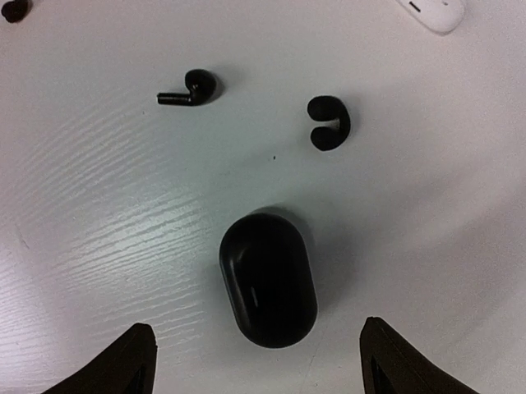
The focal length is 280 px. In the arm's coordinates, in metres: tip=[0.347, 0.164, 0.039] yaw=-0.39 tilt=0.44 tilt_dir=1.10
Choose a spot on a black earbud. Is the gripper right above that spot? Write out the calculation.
Black earbud: pixel (325, 108)
Spot straight below the gripper: (253, 313)
Error right in the image ≈ 0.037 m
Error up in the image ≈ 0.093 m
Image right, in the arm's axes = (cos(yaw), sin(yaw)) = (cos(-0.39), sin(-0.39)) = (0.925, -0.380)
Image up, in the arm's axes = (-sin(yaw), cos(yaw)) = (0.380, 0.925)
Move = error right × image right + error up × image up = 0.037 × (0.925, -0.380) + 0.093 × (0.380, 0.925) = (0.070, 0.072) m
New position = tip + move = (0.347, 0.164) + (0.070, 0.072) = (0.417, 0.236) m
Length of the move = √(0.070² + 0.072²) = 0.100 m
Lined up (within 0.02 m)? 0.100 ≥ 0.02, so no
